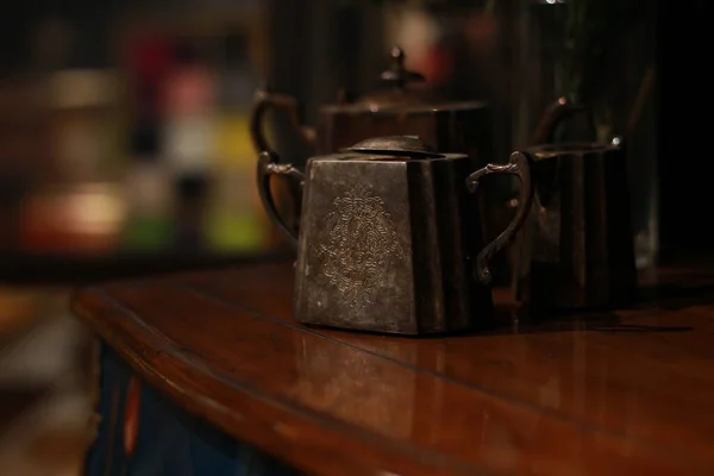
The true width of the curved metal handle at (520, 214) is 1.6 in.
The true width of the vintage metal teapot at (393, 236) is 6.2 in.
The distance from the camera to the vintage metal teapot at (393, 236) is 43.3 in.
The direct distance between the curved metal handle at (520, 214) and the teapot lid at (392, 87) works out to 11.6 in.
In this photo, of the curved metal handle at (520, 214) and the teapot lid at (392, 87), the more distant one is the teapot lid.
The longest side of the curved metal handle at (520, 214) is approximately 3.5 in.
